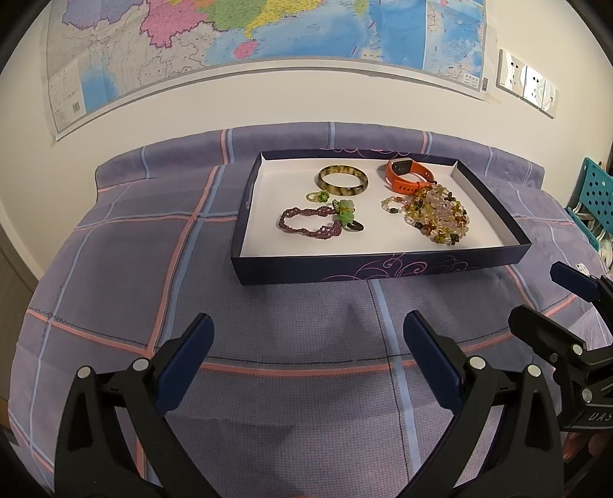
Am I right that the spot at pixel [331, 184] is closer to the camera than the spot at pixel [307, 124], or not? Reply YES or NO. YES
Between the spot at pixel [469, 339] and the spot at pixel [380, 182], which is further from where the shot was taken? The spot at pixel [380, 182]
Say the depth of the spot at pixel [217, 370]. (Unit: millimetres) 130 mm
